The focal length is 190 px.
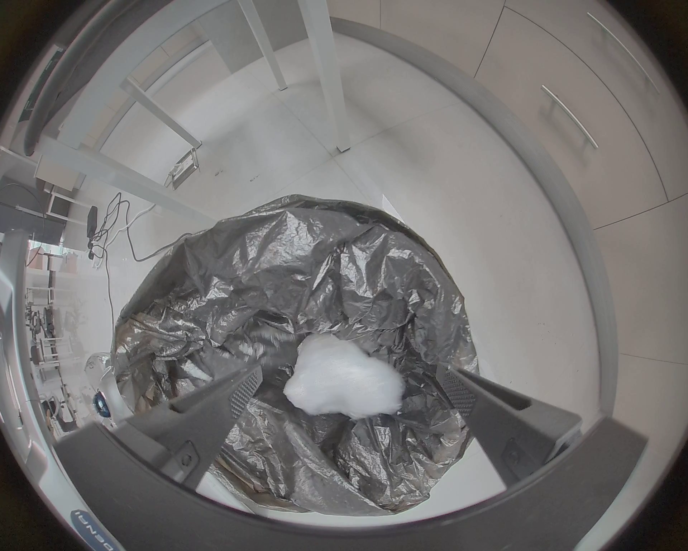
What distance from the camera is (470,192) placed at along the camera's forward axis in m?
0.335

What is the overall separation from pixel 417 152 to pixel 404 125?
0.093m

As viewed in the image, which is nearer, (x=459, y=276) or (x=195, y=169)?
(x=459, y=276)

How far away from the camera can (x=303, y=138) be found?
1.278 ft

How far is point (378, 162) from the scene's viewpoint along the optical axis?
1.190 ft

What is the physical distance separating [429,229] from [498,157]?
30.2 centimetres

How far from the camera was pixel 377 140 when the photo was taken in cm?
36.8

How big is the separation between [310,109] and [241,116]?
0.241m

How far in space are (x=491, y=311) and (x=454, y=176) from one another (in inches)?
11.67

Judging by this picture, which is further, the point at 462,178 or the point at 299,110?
the point at 299,110

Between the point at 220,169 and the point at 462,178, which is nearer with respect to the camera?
the point at 462,178

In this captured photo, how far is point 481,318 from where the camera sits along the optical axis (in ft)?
1.027

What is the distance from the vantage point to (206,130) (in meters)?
0.444

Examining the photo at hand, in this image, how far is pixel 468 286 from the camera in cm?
32.2

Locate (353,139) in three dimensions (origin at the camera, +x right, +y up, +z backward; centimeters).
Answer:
(2.3, 31.8, -37.4)

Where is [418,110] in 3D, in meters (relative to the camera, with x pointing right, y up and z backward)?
(0.194, 0.432, -0.364)

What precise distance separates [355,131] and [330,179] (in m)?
0.151

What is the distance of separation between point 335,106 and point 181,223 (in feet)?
1.591

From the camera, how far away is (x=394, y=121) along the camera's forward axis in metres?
0.368

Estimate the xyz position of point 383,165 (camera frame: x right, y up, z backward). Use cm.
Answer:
(8.5, 23.8, -36.1)

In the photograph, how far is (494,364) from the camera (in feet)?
0.983
